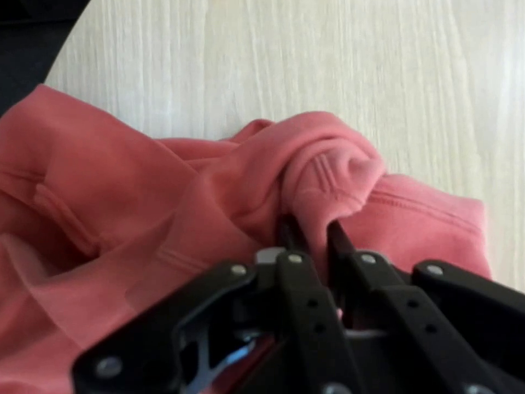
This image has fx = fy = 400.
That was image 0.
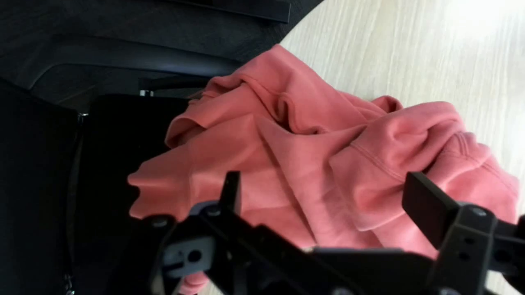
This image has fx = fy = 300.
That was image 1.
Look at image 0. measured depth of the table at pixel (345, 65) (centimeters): 33.5
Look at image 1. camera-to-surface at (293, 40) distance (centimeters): 38.6
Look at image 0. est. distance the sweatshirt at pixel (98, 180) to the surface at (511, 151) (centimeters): 35.5
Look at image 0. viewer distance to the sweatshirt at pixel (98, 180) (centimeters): 22.9
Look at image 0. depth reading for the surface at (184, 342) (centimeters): 9.4
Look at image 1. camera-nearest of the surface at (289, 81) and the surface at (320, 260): surface at (320, 260)
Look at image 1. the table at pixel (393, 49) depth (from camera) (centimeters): 40.9
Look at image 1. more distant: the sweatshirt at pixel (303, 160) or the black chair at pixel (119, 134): black chair
